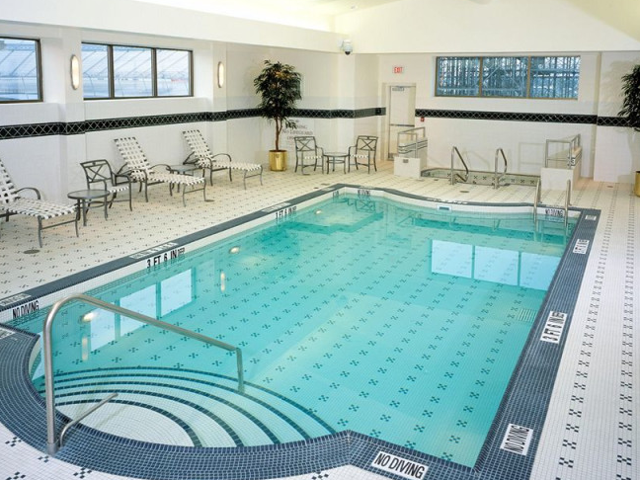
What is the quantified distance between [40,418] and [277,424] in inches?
65.0

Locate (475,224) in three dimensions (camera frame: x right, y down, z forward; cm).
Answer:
(260, -26, 1148)

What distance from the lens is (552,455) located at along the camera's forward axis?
4.18m

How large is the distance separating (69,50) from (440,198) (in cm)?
690

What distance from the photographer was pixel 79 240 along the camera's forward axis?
930 cm

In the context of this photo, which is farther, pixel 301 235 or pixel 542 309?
pixel 301 235

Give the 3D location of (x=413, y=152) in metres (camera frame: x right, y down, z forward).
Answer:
(2.15, -2.02, 15.83)

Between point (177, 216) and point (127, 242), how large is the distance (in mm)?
1768

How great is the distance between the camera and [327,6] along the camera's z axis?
1405 centimetres

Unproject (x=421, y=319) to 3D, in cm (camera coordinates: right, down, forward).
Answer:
(105, 83, 713)

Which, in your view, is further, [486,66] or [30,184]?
[486,66]

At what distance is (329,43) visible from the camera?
49.3ft

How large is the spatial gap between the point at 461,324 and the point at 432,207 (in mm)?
5722

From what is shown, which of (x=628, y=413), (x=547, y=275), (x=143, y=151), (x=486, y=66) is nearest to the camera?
(x=628, y=413)

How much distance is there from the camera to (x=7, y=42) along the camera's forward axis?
10196 millimetres

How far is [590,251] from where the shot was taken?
910cm

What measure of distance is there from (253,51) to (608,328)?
38.2 ft

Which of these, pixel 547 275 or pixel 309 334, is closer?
pixel 309 334

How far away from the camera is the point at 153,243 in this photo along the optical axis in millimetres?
9212

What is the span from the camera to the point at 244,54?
1573 cm

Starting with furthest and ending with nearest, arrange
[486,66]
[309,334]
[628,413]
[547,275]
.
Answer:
1. [486,66]
2. [547,275]
3. [309,334]
4. [628,413]

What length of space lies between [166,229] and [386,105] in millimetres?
9184

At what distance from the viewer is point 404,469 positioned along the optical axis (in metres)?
4.01
